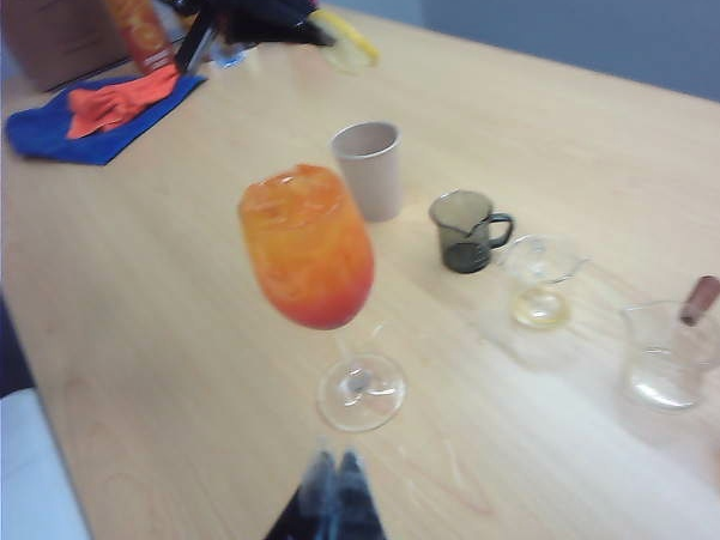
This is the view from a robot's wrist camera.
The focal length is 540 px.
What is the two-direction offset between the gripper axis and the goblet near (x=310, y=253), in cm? Move 4.0 centimetres left and 8.0 centimetres down.
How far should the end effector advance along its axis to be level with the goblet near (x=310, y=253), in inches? It's 7.8 inches.
